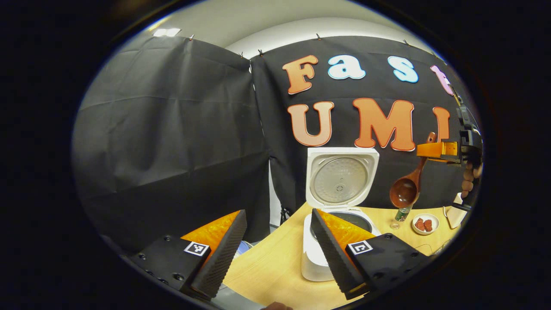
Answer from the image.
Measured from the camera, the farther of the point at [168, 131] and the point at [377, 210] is the point at [377, 210].
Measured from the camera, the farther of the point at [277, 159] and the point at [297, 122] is the point at [277, 159].
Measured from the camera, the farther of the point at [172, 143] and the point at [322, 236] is the point at [172, 143].
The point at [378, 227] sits 441 mm from the camera.
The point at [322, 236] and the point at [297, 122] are 943 mm apart.
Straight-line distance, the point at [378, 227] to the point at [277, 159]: 947 mm.
